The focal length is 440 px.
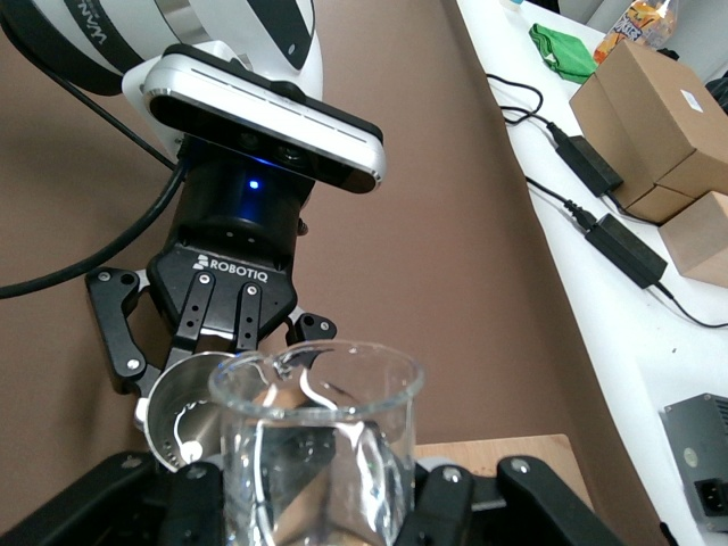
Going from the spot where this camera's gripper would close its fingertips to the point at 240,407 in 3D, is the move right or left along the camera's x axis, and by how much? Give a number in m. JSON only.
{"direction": "left", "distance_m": 0.023}

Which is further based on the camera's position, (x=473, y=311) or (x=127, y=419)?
(x=473, y=311)

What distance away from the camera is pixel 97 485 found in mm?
95

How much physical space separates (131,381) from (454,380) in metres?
0.282

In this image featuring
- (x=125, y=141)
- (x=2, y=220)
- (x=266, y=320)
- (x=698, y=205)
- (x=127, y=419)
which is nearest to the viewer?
(x=266, y=320)

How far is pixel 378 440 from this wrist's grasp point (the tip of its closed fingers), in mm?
50

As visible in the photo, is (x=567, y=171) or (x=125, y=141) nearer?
(x=125, y=141)

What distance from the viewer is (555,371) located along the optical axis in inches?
17.95

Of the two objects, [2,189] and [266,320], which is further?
[2,189]

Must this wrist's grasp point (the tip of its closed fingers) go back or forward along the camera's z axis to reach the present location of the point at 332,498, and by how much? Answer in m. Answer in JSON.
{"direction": "back", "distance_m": 0.055}

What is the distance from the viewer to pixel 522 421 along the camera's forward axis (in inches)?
16.01

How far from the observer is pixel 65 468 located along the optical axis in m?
0.269

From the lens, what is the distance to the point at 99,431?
0.936 ft

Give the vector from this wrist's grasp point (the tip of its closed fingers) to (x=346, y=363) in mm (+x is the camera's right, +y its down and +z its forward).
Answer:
(2, -20, 35)

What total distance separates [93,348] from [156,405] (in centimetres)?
17.0

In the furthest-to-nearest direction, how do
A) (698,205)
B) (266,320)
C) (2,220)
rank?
(698,205), (2,220), (266,320)

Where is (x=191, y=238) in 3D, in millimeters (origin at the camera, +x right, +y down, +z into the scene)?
(-99, -21, 248)

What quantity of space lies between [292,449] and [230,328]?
12.9cm

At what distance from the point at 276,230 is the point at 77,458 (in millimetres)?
192

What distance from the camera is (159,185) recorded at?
1.319ft

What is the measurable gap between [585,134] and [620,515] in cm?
64.0

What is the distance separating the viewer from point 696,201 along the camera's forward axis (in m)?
0.653

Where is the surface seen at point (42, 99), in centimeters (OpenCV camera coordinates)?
(-30.3, -16.4, 40.8)

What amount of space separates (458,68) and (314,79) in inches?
19.91

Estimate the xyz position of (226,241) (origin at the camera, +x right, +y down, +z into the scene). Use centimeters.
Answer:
(-8.0, -1.9, 25.1)

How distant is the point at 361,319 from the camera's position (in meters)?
0.405

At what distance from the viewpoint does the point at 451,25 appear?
83.0cm
